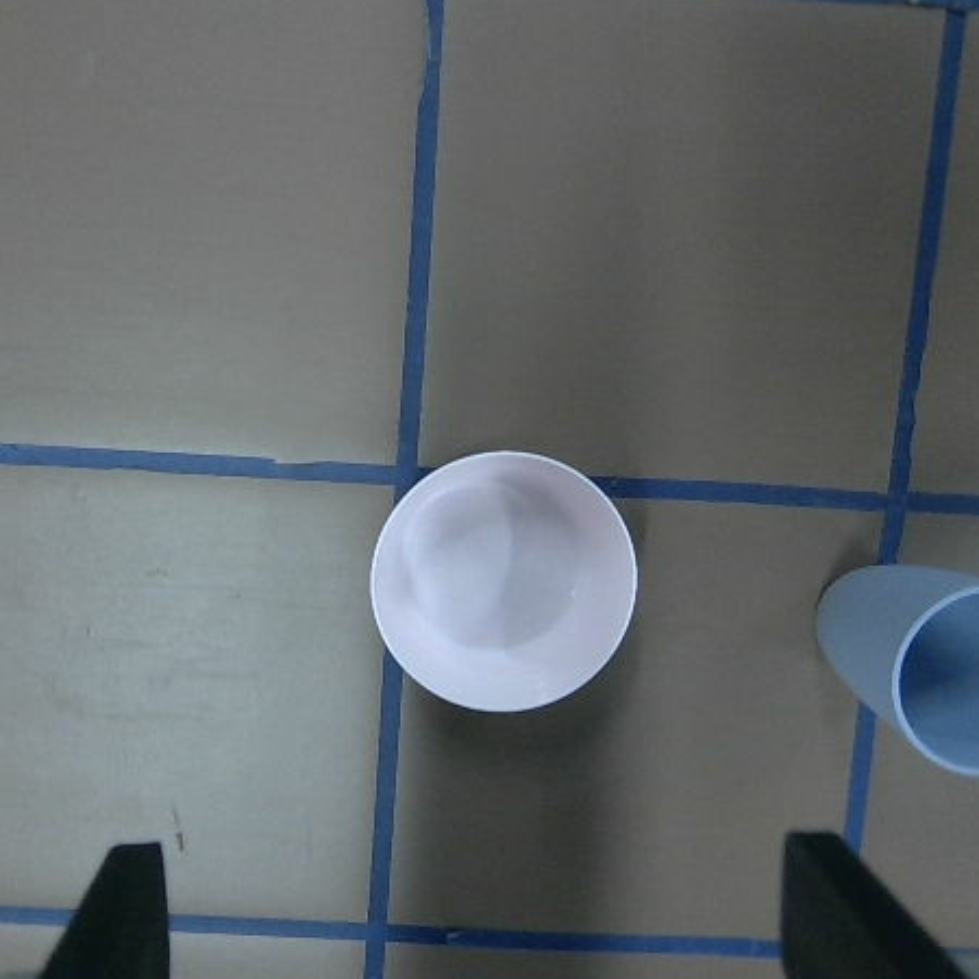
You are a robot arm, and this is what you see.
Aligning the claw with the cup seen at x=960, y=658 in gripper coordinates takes 24.8 cm right and 4.7 cm down.
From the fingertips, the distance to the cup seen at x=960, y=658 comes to 38.8 cm.
